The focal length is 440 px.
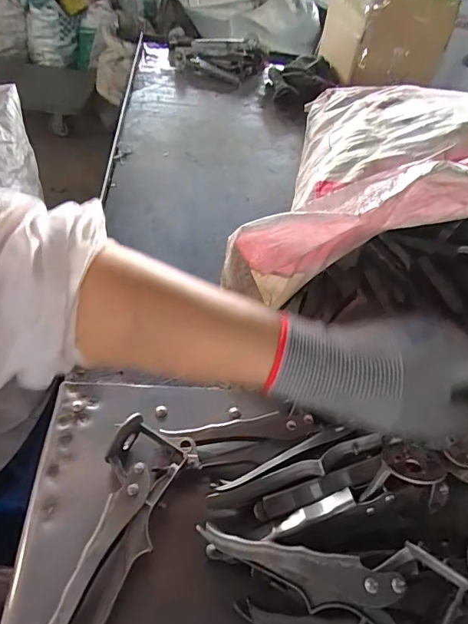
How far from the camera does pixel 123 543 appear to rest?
1.060 feet

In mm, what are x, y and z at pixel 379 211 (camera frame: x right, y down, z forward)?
(96, -66, 290)

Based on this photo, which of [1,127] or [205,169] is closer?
[205,169]

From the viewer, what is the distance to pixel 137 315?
254 mm

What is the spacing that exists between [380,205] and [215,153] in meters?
0.599

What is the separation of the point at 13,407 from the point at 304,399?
37.36 inches

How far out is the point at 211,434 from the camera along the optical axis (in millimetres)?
389

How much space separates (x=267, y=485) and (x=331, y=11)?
4.296ft

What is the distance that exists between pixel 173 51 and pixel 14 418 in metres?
0.980

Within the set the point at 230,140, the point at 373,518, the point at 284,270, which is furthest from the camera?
the point at 230,140

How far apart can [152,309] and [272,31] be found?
2367 mm

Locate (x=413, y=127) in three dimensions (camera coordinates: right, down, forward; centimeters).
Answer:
(21.3, -22.0, 52.1)

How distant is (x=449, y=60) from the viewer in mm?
1190

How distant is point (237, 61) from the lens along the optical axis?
3.786 ft

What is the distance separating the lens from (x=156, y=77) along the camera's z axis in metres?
1.067

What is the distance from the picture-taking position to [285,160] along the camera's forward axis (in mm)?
849

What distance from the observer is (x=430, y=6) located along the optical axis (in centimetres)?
96.0

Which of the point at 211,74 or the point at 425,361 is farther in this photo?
the point at 211,74

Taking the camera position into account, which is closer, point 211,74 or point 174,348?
point 174,348

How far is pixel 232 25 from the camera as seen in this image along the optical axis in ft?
7.437

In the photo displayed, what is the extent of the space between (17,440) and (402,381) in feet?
3.356

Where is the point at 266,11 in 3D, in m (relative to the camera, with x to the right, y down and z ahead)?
(0.166, -1.526, 2.222)

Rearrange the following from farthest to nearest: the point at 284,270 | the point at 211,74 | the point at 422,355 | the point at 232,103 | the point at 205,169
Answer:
the point at 211,74, the point at 232,103, the point at 205,169, the point at 284,270, the point at 422,355
